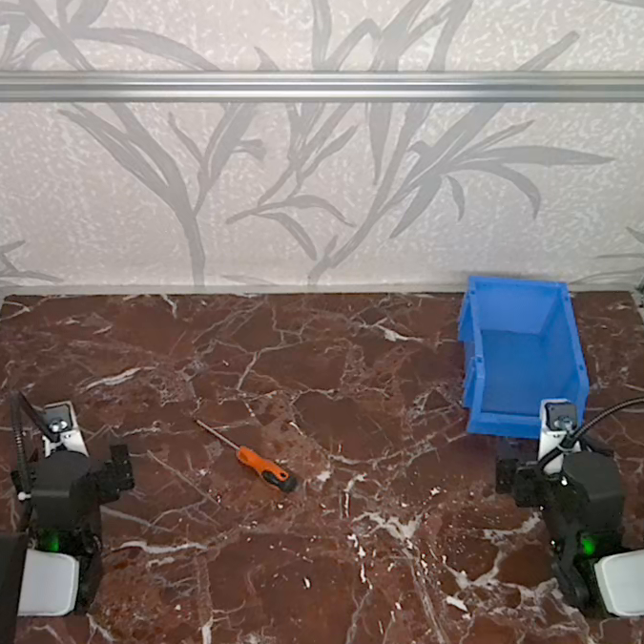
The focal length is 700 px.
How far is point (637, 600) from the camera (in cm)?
64.4
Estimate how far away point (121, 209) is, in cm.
115.0
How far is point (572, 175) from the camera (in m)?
1.111
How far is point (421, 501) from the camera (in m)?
0.982
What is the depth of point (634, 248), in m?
1.223
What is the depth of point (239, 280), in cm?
126.5
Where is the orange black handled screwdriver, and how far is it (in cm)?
(268, 470), 98.1 cm
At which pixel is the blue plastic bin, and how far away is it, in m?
(520, 349), 1.148 m
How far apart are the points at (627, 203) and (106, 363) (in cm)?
89.1
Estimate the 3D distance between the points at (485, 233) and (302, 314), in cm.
34.1
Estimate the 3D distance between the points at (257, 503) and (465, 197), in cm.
59.1
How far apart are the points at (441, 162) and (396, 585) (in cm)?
63.1
